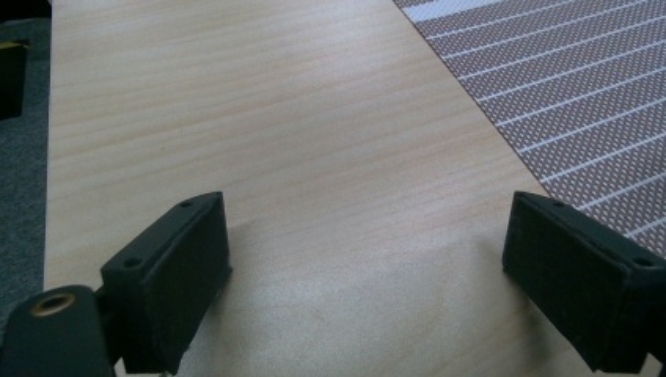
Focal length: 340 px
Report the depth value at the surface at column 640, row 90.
About 13.5 centimetres.

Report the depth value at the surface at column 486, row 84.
About 13.6 centimetres.

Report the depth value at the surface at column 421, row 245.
About 10.4 centimetres.

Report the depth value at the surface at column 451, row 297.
About 9.7 centimetres.

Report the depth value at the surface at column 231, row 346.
About 9.1 centimetres.

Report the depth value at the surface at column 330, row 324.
About 9.3 centimetres.

